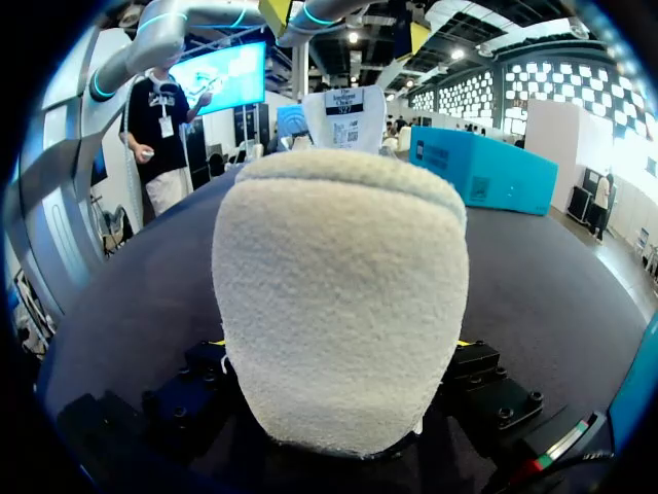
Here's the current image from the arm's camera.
Now determine: the point at 228,150 or the fleecy heel collar @ 339,310, which is farther from the camera?
The point at 228,150.
Taking depth into account, what's the distance between the fleecy heel collar @ 339,310 and the point at 228,150 in metres? Round it.
4.5 m.
Which is the more distant of the point at 443,175 and the point at 480,90?
The point at 480,90.
